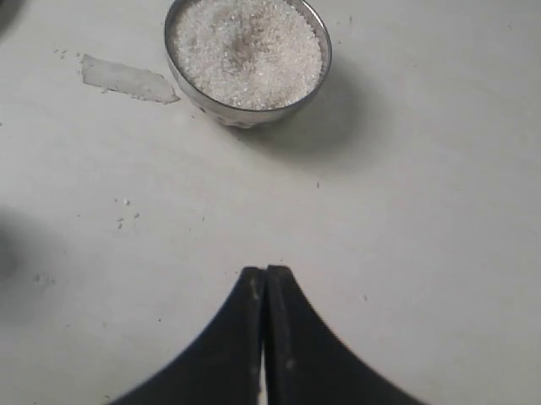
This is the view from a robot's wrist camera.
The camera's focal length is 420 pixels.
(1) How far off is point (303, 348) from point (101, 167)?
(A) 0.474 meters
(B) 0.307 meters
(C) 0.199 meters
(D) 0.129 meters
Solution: (B) 0.307 meters
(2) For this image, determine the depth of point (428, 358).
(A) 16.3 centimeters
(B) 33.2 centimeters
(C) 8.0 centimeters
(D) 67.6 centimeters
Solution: (B) 33.2 centimeters
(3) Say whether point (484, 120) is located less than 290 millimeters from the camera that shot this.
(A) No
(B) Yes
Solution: (A) No
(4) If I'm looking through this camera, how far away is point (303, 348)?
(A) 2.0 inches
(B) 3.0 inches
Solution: (B) 3.0 inches
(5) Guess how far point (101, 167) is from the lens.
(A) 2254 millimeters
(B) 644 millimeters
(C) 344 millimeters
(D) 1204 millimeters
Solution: (C) 344 millimeters
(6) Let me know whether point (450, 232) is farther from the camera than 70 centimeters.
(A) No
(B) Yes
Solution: (A) No
